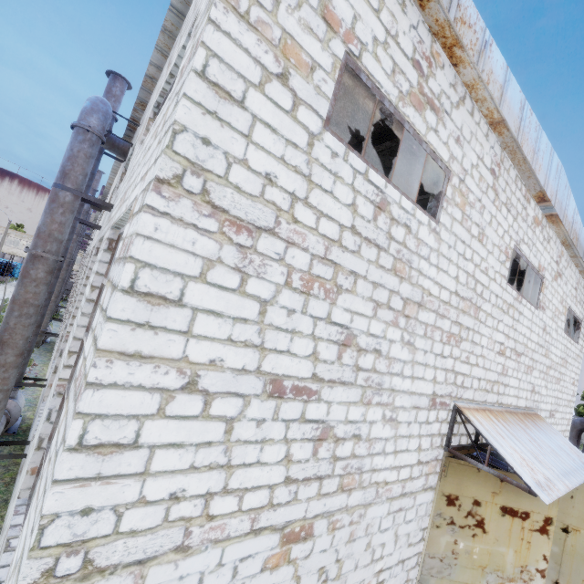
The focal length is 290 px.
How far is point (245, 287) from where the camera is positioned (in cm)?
303

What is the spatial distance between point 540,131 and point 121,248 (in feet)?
30.1

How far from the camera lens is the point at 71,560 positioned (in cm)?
233

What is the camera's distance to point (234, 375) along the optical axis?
3.04 metres

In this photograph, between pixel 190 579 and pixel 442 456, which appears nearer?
pixel 190 579

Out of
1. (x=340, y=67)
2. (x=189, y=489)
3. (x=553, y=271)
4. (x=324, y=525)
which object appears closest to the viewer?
(x=189, y=489)

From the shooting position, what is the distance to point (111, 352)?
2.37m

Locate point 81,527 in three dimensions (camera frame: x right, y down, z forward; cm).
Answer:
(-169, 190, 235)

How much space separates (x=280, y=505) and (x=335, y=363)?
1830mm

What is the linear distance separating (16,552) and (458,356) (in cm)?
697

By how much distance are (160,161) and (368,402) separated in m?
4.06

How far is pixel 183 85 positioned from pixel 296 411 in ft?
11.8

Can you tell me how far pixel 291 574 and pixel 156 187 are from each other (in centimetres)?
483

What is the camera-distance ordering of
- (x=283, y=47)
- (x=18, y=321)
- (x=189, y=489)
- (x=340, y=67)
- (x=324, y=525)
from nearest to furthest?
(x=189, y=489) < (x=283, y=47) < (x=340, y=67) < (x=324, y=525) < (x=18, y=321)

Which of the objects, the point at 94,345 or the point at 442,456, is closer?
the point at 94,345

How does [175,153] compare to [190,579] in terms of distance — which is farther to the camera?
[190,579]

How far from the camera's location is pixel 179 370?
2699 mm

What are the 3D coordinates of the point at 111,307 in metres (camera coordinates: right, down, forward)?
(-1.45, 0.13, 2.34)

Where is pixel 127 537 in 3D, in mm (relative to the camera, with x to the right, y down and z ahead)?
(-1442, 2153, 2557)

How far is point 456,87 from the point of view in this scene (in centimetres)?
511

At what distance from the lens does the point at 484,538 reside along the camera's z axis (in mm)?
6031

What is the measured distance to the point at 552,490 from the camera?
203 inches

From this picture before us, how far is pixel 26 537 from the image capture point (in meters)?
2.55
